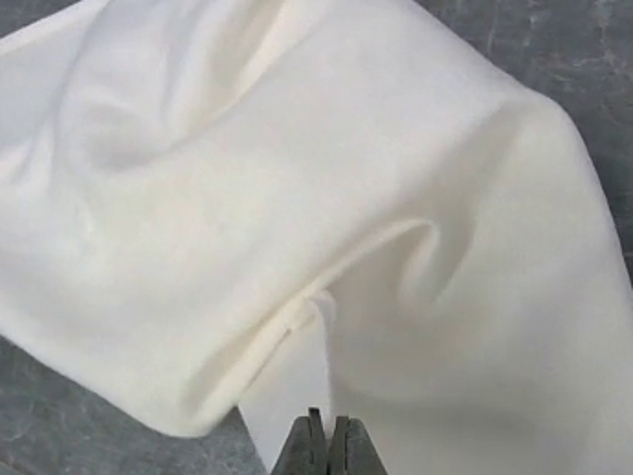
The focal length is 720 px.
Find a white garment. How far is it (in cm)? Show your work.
Location: (237, 182)
Opposite edges: (169, 431), (433, 19)
Apparent size = √((433 − 169)² + (431 − 19)²) = 489 px
Actual size ≈ 19.2 cm
Distance from the camera = focal length × actual size ÷ apparent size = 720 × 19.2 ÷ 489 = 28.3 cm
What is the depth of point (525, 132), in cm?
25.7
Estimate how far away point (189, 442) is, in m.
0.31
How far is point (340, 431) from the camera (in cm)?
13.4
